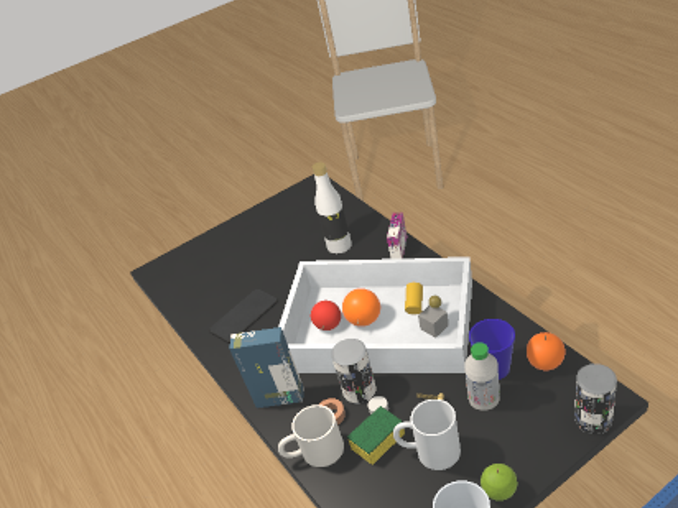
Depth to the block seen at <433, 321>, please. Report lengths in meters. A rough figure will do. In this image, the depth of the block seen at <433, 321> is roughly 1.5m.
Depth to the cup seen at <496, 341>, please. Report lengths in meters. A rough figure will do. In this image, the depth of the cup seen at <496, 341> is roughly 1.4m.
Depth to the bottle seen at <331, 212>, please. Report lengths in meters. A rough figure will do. In this image, the depth of the bottle seen at <331, 212> is roughly 1.7m.
